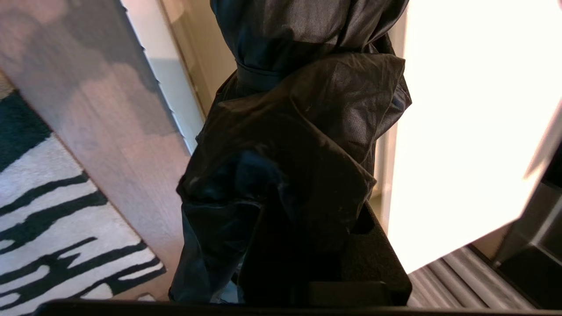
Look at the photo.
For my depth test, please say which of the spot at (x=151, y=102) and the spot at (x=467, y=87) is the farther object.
The spot at (x=151, y=102)
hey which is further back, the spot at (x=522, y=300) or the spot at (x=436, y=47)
The spot at (x=522, y=300)
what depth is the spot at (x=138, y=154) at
630 millimetres
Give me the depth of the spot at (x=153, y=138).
624 millimetres
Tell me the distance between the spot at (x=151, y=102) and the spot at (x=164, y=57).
462 millimetres
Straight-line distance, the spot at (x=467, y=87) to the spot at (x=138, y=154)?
620 millimetres
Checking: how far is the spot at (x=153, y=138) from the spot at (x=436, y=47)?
571 millimetres
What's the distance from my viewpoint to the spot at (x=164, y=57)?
170 millimetres
